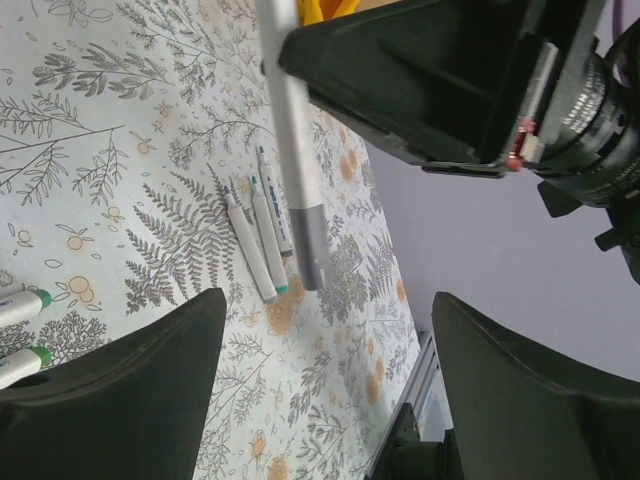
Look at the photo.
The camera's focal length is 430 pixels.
Seen from the camera, the spot at pixel (193,75) lies at a depth of thirty-seven centimetres.
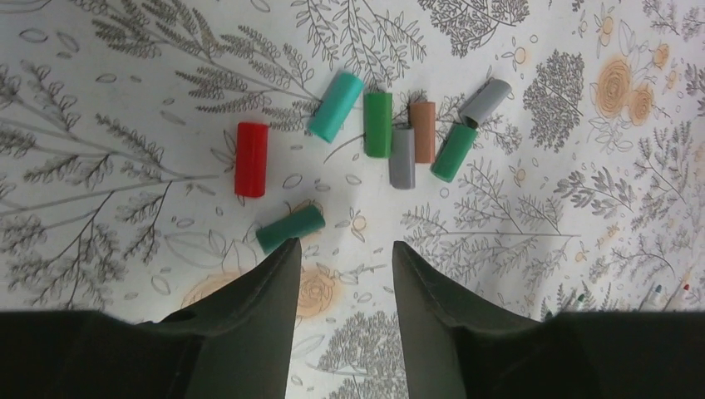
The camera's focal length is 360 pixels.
Seen from the camera, the spot at pixel (150,302) lies at a depth of fifteen centimetres.
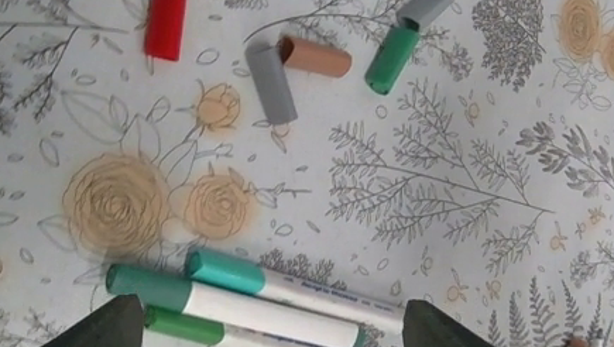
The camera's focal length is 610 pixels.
Seen from the camera, the spot at pixel (163,296) lies at a depth of twenty-two centimetres.
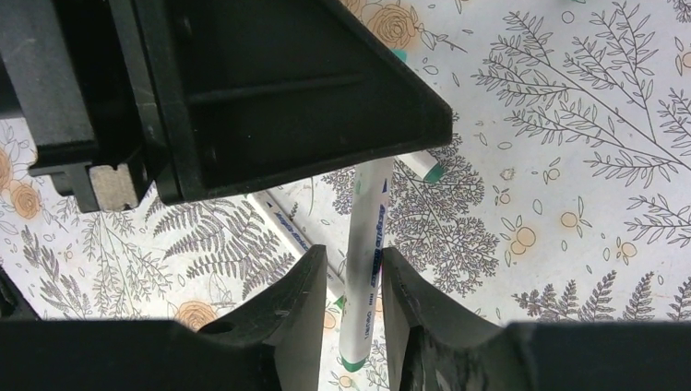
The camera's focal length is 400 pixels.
Seen from the camera, the spot at pixel (252,43) lies at a depth of ten centimetres.
